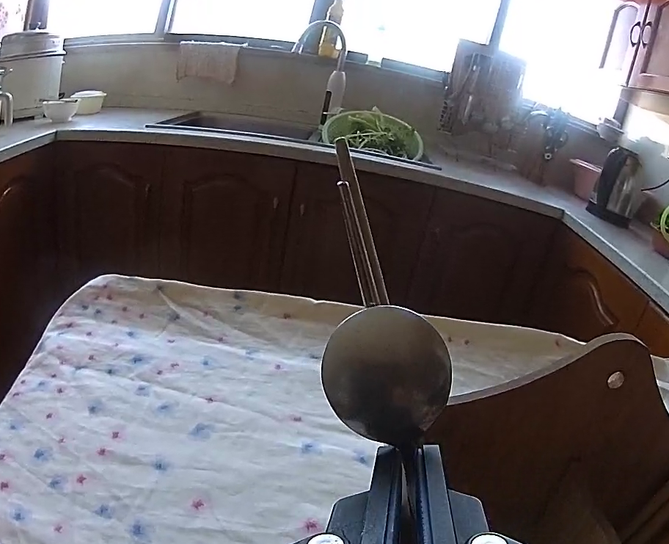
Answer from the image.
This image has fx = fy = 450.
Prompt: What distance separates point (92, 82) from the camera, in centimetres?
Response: Depth: 152.1 centimetres.

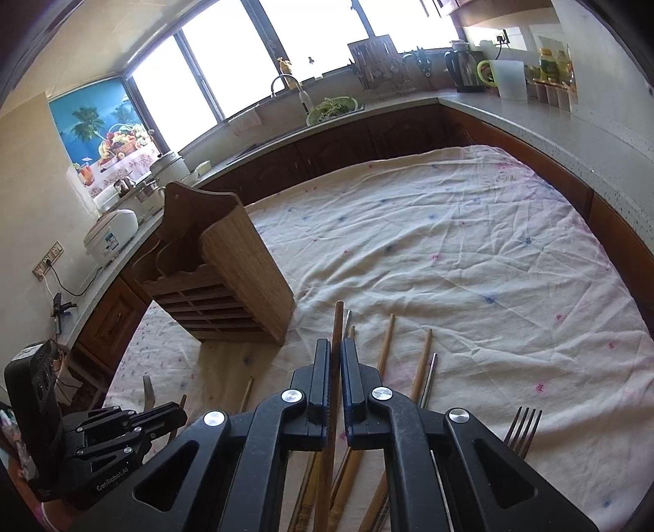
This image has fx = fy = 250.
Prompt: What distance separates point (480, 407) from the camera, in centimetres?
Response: Depth: 14.1 centimetres.

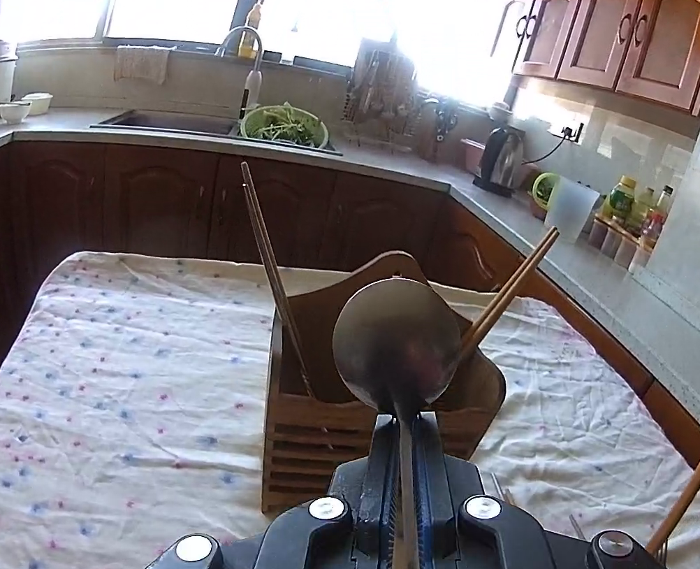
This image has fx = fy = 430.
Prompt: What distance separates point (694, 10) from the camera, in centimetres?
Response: Depth: 67.1 centimetres.

